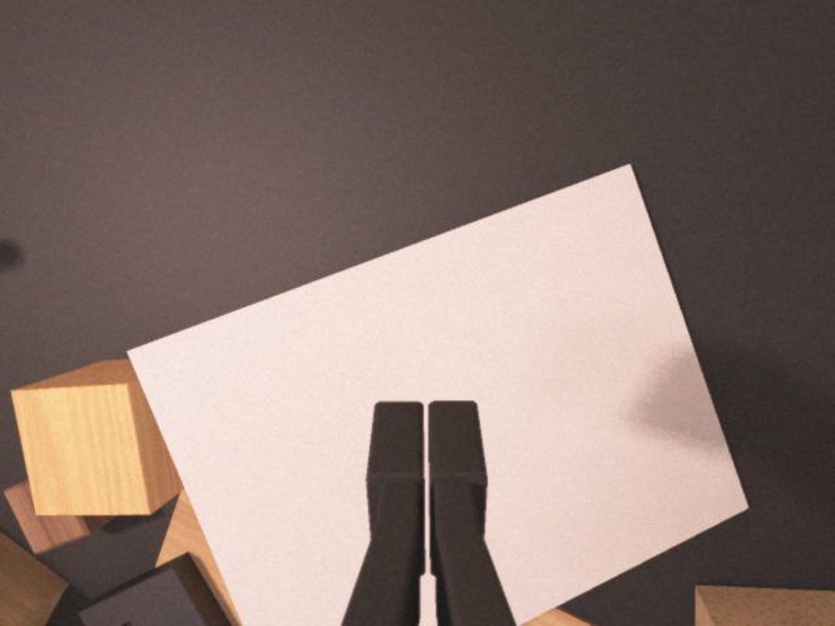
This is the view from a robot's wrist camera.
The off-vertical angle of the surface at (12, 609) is 0 deg.
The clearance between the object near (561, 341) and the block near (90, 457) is 2 cm.
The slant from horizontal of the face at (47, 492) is 0 deg.
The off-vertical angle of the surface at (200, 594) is 0 deg.
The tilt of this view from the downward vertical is 14 deg.
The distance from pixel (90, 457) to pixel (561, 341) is 16 cm.
